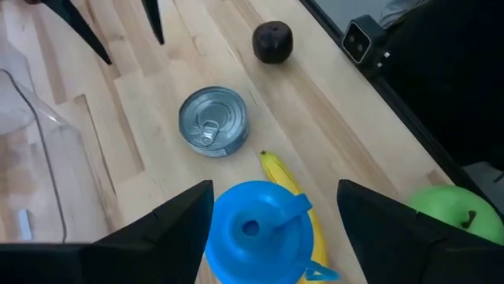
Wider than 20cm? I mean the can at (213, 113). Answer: nope
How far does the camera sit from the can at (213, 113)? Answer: approx. 31.2cm
